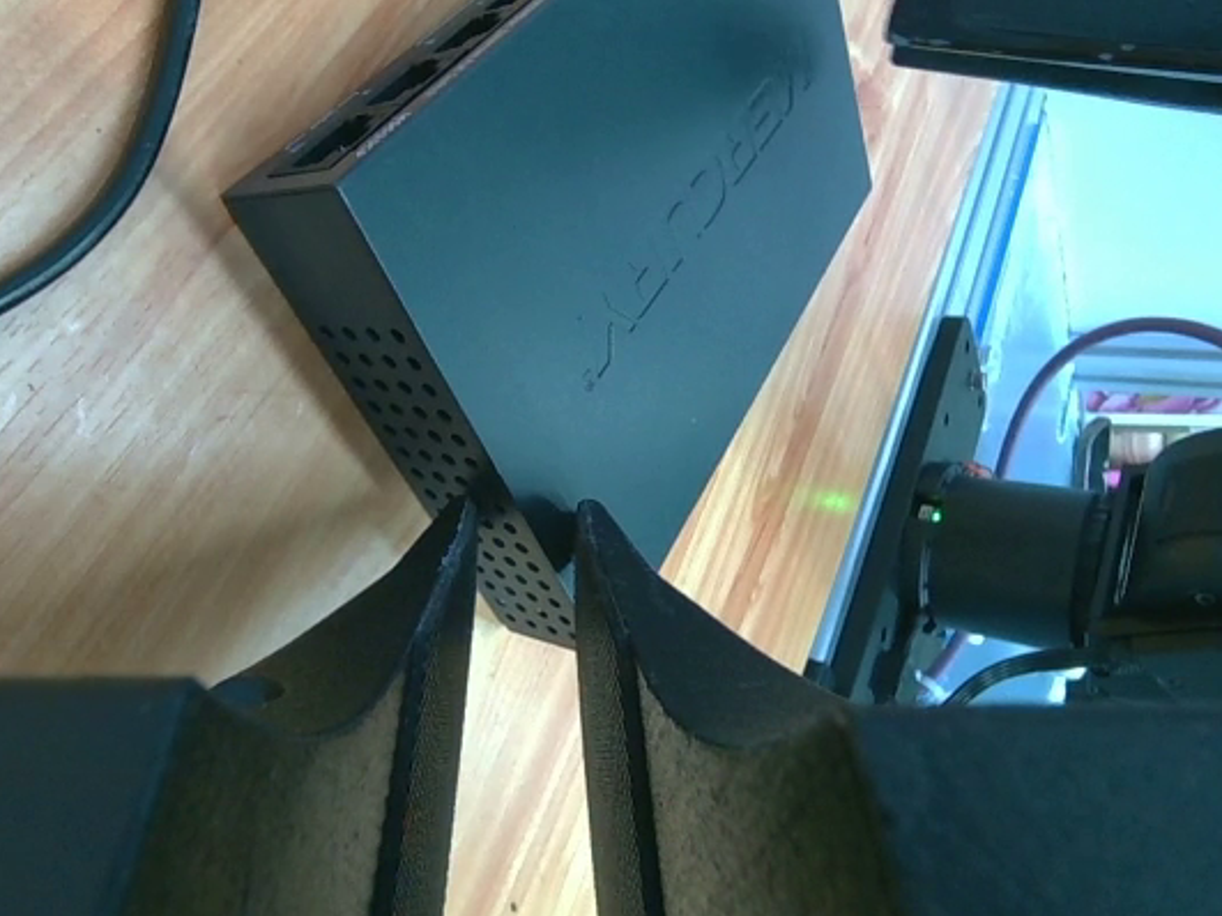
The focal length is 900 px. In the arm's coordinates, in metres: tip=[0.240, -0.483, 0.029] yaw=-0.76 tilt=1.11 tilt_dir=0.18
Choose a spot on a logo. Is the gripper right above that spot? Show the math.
Logo: at (675, 233)
Where the gripper would land: (521, 530)
Offset right in the picture: about 0.035 m
Offset up in the picture: about 0.052 m
Picture right, in the arm's axes = (cos(yaw), sin(yaw)) = (cos(-0.76), sin(-0.76)) = (0.725, -0.689)
Picture up, in the arm's axes = (-sin(yaw), cos(yaw)) = (0.689, 0.725)
Move = offset right * picture right + offset up * picture up = 0.035 * (0.725, -0.689) + 0.052 * (0.689, 0.725) = (0.061, 0.014) m
Target = tip + move = (0.240, -0.483) + (0.061, 0.014) = (0.301, -0.469) m
Length of the move = sqrt(0.061^2 + 0.014^2) = 0.063 m
Lined up (within 0.02 m)? 0.063 >= 0.02, so no
